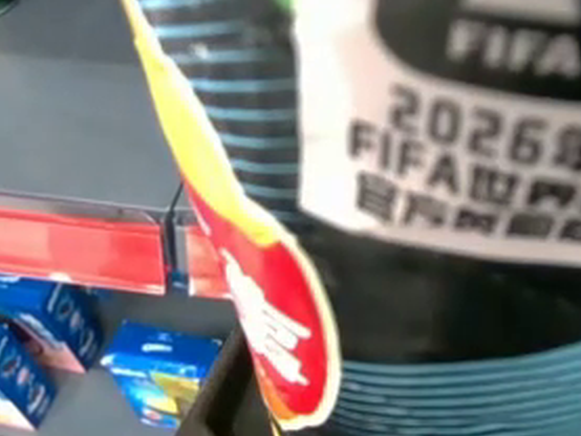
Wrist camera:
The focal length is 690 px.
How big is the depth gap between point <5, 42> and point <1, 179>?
0.087 meters

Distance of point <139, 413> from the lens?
0.725 meters

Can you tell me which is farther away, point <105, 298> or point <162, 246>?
Point <105, 298>

